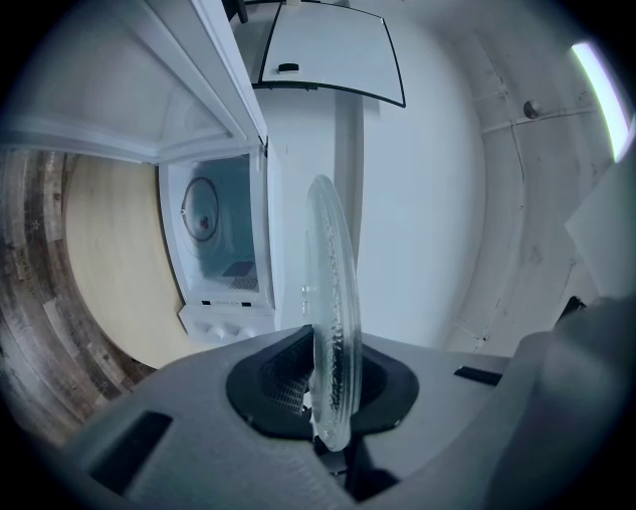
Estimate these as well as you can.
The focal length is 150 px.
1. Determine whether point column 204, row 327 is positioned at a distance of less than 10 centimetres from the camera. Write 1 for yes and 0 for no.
0
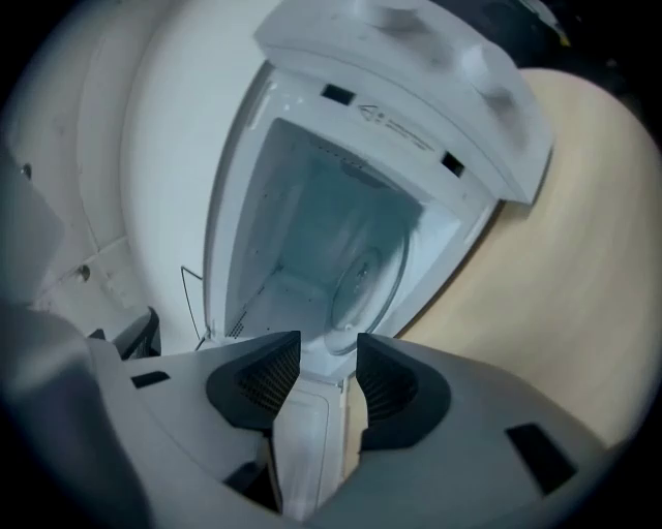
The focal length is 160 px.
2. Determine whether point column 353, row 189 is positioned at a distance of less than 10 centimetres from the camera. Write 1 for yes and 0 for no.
0
